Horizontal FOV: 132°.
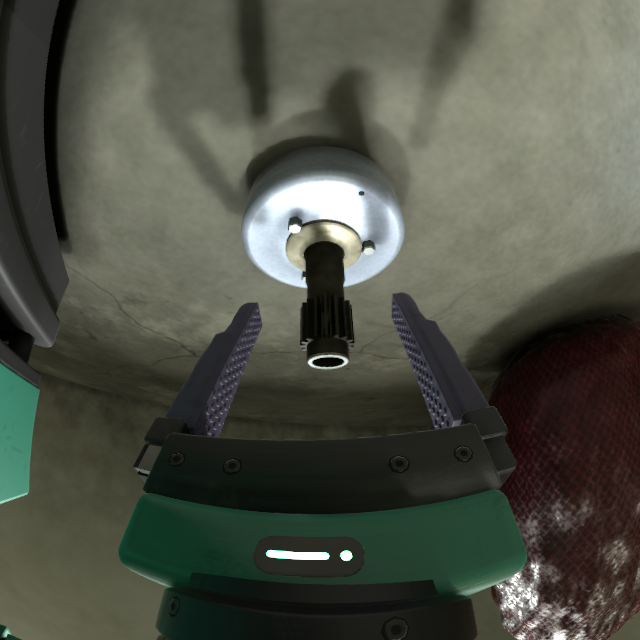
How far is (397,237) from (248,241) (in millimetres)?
100

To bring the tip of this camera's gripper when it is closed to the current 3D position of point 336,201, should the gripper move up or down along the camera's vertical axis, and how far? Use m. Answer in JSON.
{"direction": "up", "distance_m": 0.062}

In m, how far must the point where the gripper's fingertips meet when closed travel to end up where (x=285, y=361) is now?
0.333

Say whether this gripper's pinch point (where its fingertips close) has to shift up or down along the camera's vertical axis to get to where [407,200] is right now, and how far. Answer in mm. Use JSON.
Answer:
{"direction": "up", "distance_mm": 83}

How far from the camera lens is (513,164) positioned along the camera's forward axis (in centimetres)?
14.6

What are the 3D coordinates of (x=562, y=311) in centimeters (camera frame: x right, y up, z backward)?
(41.1, 1.4, -34.2)

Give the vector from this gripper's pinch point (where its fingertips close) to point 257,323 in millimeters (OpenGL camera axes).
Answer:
(-41, -8, 6)

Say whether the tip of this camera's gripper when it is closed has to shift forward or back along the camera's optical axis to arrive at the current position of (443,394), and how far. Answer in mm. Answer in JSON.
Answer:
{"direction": "back", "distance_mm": 85}

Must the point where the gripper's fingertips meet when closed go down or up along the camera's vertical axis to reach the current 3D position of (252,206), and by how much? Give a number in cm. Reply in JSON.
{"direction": "up", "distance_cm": 6.1}

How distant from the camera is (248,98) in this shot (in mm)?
118

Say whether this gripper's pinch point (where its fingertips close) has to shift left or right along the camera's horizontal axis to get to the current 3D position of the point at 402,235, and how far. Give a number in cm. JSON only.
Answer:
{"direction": "right", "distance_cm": 5.2}

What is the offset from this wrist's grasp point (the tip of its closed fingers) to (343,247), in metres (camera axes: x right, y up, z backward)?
(0.012, 0.040, -0.004)

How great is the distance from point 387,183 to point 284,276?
103 millimetres

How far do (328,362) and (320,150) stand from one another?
126 millimetres

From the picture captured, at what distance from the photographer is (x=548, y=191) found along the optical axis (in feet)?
0.522

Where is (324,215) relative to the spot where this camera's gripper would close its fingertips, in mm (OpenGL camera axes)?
(-1, 56, 12)

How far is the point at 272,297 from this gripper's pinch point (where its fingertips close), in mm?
147

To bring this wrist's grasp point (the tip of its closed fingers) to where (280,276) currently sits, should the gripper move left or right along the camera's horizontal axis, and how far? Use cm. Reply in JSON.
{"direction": "left", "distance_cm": 3.4}

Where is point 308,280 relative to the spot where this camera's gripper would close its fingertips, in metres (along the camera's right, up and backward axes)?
(-0.010, 0.017, 0.006)

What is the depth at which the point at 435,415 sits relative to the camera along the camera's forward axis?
8.9 cm
